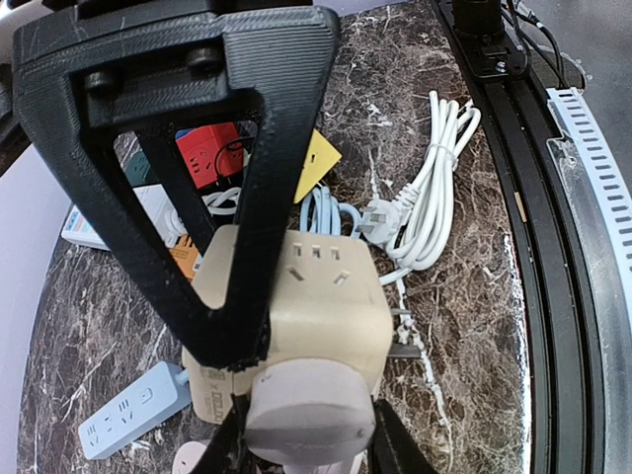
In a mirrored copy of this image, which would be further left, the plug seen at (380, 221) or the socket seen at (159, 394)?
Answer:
The plug.
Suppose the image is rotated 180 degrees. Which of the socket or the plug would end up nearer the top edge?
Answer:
The socket.
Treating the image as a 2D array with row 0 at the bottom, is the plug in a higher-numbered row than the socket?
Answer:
Yes.
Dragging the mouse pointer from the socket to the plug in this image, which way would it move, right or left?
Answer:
Right.
